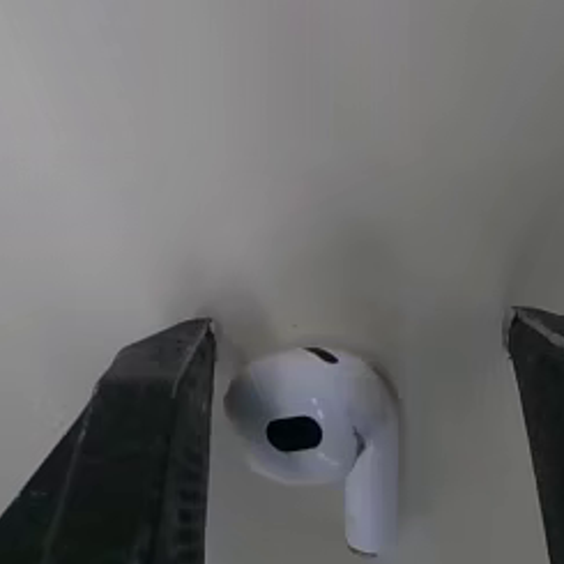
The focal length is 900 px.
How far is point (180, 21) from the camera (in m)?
0.091
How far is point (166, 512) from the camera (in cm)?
6.7
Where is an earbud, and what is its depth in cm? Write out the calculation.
Position in the image: (311, 410)
Opposite edges: (248, 365), (396, 486)
Apparent span = √((396 - 248)² + (486 - 365)²) = 191 px
True span ≈ 2.2 cm
Distance = focal length · true span / apparent span = 900 · 2.2 / 191 = 10.4 cm
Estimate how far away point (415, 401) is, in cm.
10.5
